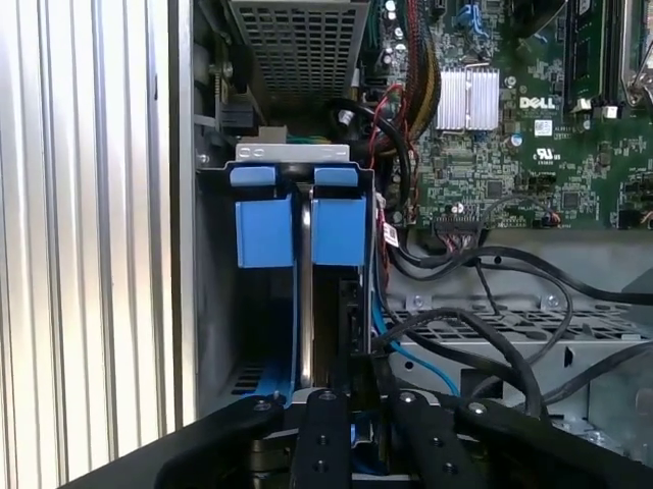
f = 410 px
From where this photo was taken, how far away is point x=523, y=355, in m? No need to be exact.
0.22 m
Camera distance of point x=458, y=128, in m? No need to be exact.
0.29 m
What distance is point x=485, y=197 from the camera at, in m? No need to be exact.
0.30 m
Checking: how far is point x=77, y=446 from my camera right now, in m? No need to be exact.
0.31 m
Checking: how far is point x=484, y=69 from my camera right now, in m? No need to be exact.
0.29 m
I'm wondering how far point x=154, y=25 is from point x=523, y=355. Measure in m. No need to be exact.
0.34 m
